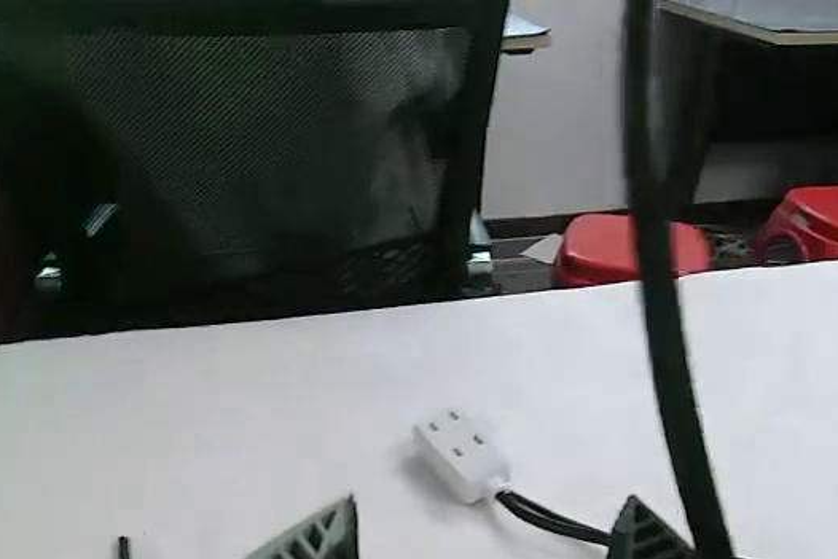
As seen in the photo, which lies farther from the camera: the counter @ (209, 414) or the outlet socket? the counter
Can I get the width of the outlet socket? 3.1cm
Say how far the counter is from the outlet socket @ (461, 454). 14.9cm
